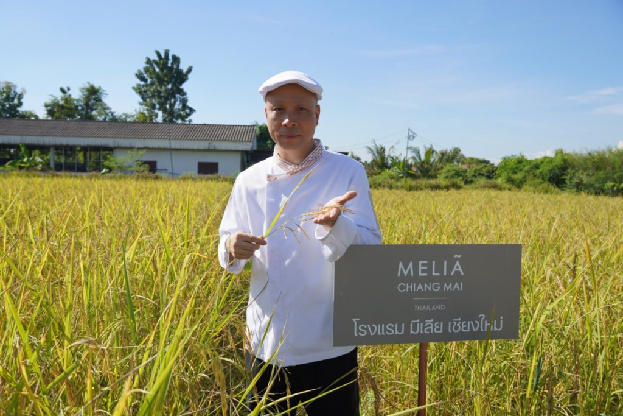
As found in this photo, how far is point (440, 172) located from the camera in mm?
21125

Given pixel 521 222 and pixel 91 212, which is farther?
pixel 521 222

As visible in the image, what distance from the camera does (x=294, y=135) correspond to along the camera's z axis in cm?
119

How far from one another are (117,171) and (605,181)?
70.8 ft

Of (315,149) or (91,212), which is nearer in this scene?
(315,149)

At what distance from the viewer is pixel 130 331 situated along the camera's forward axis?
3.57 ft

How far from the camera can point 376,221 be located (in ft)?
4.17

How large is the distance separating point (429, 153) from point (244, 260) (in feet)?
68.0

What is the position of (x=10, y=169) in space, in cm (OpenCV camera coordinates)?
(-1014, -131, 1432)

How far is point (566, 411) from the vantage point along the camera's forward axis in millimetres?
1397

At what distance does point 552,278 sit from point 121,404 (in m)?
2.05

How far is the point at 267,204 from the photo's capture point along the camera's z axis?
4.00 feet

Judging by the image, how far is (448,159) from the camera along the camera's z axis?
22.0 metres

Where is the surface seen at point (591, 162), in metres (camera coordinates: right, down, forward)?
(12.86, -2.07, 19.50)

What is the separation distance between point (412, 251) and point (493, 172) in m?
25.0

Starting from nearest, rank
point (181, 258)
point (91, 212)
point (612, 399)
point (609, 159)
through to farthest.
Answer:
point (612, 399), point (181, 258), point (91, 212), point (609, 159)

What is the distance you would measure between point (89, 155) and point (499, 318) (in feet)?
91.2

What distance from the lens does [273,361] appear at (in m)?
1.17

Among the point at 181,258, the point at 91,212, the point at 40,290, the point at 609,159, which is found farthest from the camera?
the point at 609,159

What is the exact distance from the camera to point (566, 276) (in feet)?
6.63

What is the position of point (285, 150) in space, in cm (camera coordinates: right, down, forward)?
(-8, -17, 123)

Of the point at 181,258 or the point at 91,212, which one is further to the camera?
the point at 91,212

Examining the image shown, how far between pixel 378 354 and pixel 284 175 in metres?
0.87
